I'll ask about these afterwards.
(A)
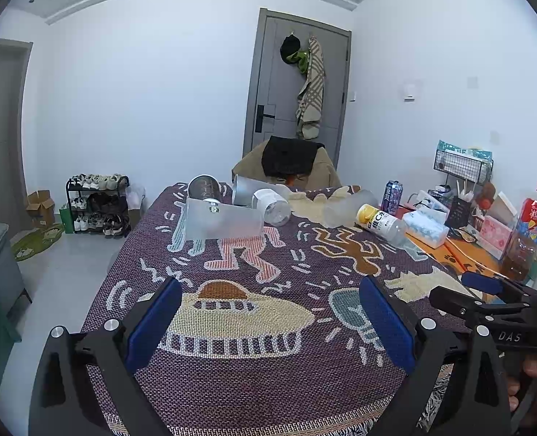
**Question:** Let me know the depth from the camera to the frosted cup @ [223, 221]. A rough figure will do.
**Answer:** 0.4 metres

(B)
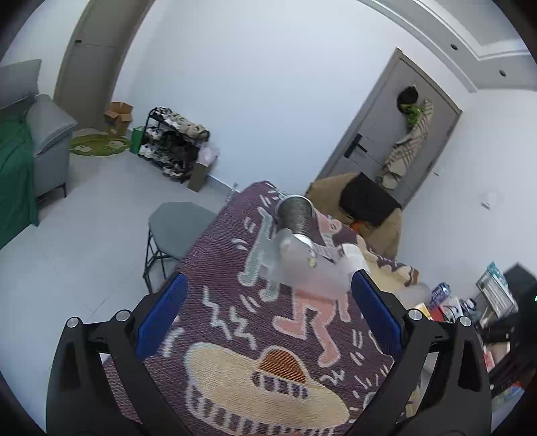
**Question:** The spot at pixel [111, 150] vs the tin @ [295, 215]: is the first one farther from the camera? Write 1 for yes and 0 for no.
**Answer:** 1

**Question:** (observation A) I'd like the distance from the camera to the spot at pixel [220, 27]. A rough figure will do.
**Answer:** 1.4 metres

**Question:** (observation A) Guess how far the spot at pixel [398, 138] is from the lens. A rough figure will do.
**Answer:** 1.2 metres

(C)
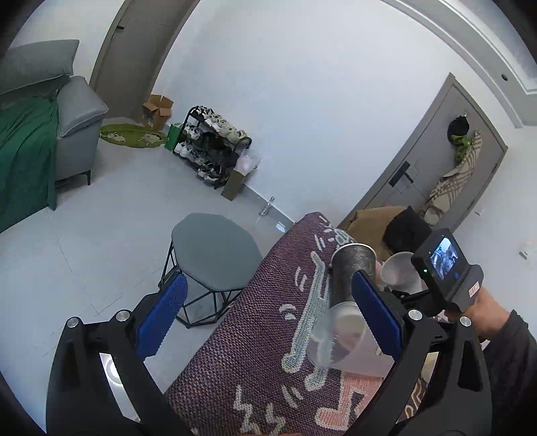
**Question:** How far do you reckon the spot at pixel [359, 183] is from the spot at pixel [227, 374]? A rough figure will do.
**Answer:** 1.7 metres

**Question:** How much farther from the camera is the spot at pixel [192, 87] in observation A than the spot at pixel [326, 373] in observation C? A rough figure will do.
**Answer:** 1.4 metres

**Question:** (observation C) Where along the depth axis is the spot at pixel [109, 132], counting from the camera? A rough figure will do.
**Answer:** 1.5 metres

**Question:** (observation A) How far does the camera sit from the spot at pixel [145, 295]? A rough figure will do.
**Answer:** 0.3 metres

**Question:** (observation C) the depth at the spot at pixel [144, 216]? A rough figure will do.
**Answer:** 1.2 metres

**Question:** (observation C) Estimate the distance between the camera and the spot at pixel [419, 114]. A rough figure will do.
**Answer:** 1.2 metres

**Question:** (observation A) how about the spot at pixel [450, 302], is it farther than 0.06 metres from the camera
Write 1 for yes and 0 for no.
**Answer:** 1

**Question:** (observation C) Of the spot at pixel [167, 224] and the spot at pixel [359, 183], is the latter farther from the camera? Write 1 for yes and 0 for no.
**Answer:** 1

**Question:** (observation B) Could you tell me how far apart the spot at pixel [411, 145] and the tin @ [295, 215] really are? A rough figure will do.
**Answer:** 1.6 metres

